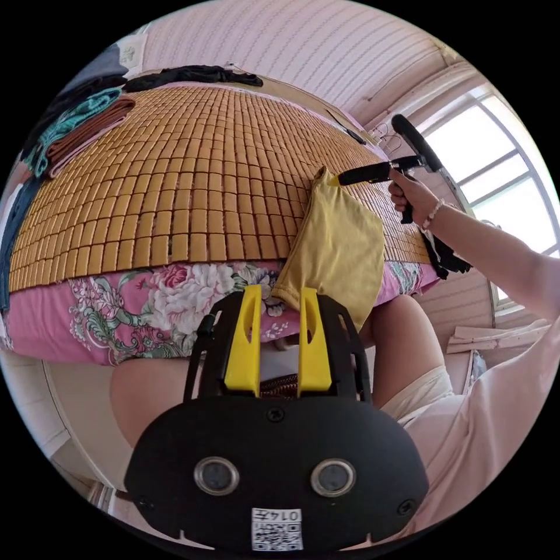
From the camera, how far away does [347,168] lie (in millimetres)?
538

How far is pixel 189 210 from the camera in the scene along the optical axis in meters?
0.223

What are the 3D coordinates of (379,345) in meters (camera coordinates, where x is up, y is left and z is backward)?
(-0.184, -0.299, -0.429)

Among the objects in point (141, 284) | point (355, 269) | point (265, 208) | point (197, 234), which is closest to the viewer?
point (141, 284)

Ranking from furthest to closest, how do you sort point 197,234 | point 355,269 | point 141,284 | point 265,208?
point 355,269 > point 265,208 > point 197,234 > point 141,284

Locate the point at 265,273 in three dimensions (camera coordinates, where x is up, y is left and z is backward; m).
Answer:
(0.019, 0.026, -0.259)

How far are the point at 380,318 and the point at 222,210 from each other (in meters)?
0.535

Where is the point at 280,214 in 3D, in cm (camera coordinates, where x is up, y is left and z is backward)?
(13.8, 0.2, -30.2)

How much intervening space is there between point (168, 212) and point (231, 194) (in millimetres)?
116

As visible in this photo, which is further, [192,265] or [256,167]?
[256,167]

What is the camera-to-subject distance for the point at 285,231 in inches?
11.57

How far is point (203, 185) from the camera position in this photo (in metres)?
0.241

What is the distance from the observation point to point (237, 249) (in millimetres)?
243

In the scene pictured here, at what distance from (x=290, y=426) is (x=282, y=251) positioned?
258mm

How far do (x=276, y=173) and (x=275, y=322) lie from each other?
32.3 cm

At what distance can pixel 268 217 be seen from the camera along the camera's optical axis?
11.20 inches

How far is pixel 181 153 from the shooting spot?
235 mm

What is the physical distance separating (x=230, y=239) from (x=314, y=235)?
16.1 cm

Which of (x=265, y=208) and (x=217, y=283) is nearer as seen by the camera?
(x=217, y=283)

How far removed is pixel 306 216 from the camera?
316 mm

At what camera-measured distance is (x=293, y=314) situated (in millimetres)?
270

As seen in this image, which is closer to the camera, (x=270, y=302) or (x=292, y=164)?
(x=270, y=302)
